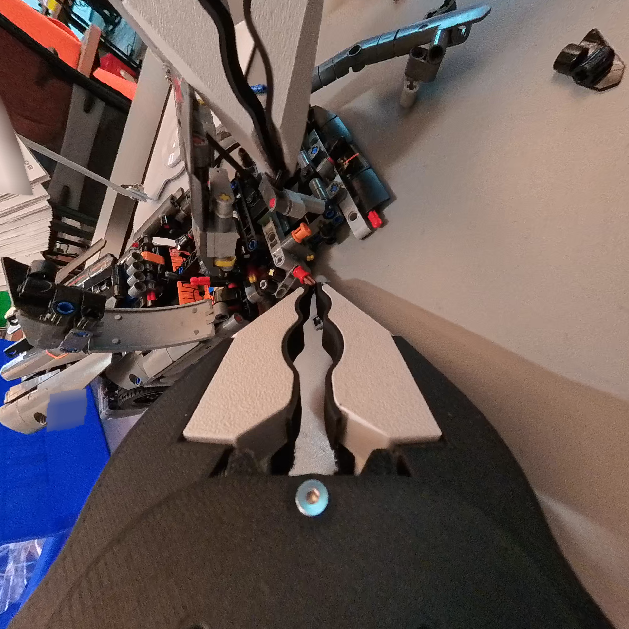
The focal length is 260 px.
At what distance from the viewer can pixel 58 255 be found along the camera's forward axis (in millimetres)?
1354

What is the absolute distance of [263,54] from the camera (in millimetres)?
84

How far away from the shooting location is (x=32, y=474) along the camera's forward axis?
0.233 m

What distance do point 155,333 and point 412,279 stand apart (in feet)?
0.435

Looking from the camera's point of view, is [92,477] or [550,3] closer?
[550,3]

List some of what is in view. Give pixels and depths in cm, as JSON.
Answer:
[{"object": "long dark grey beam assembly", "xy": [391, 41], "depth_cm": 12.7}, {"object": "small red pin", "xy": [303, 274], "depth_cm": 14.2}]

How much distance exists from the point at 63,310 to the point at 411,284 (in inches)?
5.67

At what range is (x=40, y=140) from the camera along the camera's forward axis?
2.797 feet

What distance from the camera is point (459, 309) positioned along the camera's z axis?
0.112 m

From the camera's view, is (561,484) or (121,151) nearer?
(561,484)

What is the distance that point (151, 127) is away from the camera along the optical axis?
371mm

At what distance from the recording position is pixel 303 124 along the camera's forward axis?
0.103 meters

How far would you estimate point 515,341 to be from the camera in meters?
0.099

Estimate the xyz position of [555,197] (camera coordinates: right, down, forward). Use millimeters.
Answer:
(90, -44, 98)

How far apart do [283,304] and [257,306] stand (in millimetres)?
50

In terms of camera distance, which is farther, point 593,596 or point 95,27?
point 95,27

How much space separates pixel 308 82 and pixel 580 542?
173 mm

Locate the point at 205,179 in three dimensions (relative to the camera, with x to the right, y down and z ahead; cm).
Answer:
(-4.5, -5.7, 11.1)
